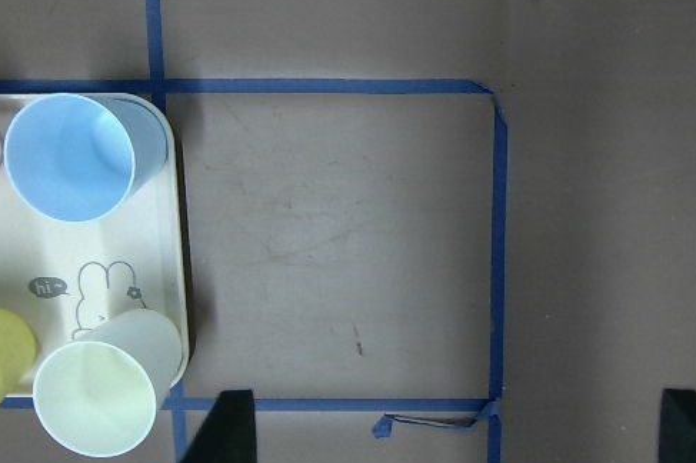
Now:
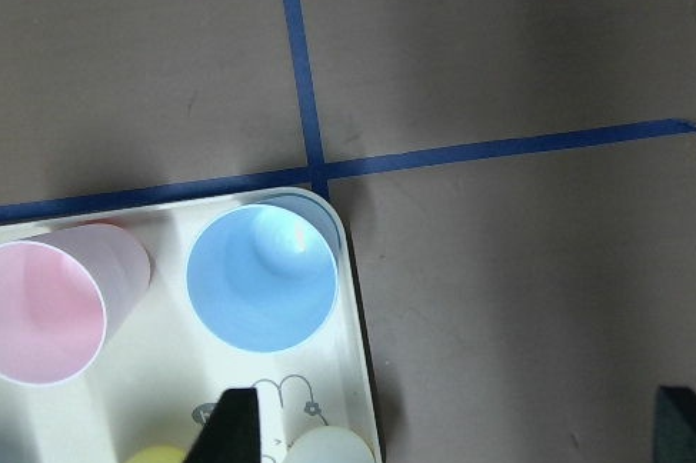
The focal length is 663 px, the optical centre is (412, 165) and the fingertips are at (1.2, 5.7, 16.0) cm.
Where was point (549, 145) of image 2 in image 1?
[363, 88]
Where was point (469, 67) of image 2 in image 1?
[299, 11]
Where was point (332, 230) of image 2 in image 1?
[160, 137]
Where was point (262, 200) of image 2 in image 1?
[93, 97]
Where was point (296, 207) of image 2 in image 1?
[123, 109]
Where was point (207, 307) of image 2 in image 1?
[26, 180]
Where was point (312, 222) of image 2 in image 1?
[127, 121]
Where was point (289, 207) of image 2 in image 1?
[109, 106]
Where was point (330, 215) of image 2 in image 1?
[161, 123]
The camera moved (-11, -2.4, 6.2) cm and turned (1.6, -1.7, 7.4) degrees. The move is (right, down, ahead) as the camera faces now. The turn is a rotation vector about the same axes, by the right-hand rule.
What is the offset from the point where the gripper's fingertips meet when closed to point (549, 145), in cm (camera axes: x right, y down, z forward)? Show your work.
In image 1: (363, 88)
Lens distortion: small
Without the rotation = (363, 88) rotated by (-1.6, 1.7, -7.4) degrees = (375, 112)
Disparity in x = 375 - 549 = -174 px
Pixels from centre = 375 - 412 = -37 px
Depth = (focal length · move right - pixels from centre · move ahead) / disparity = (663 · (-11) - (-37) · 6.2) / (-174) = (-7293 - (-229.4)) / (-174) = -7063.6 / (-174) = 40.6 cm
Right of the camera = (x - centre x) · depth / focal length = (549 - 412) · 40.6 / 663 = 8.4 cm
Down from the camera = (y - centre y) · depth / focal length = (145 - 165) · 40.6 / 663 = -1.2 cm
Offset = (right, down, depth) - fingertips = (8.4, -1.2, 40.6) - (1.2, 5.7, 16.0) = (7.2, -6.9, 24.6) cm
Would the fingertips close on that exact spot? no
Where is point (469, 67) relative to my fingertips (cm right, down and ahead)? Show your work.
In image 1: (299, 11)
Lens distortion: small
Without the rotation = (299, 11) rotated by (-1.6, 1.7, -7.4) degrees = (302, 45)
Disparity in x = 302 - 469 = -167 px
Pixels from centre = 302 - 412 = -110 px
Depth = (focal length · move right - pixels from centre · move ahead) / disparity = (663 · (-11) - (-110) · 6.2) / (-167) = (-7293 - (-682)) / (-167) = -6611 / (-167) = 39.6 cm
Right of the camera = (x - centre x) · depth / focal length = (469 - 412) · 39.6 / 663 = 3.4 cm
Down from the camera = (y - centre y) · depth / focal length = (67 - 165) · 39.6 / 663 = -5.9 cm
Offset = (right, down, depth) - fingertips = (3.4, -5.9, 39.6) - (1.2, 5.7, 16.0) = (2.2, -11.6, 23.6) cm
Would the fingertips close on that exact spot? no
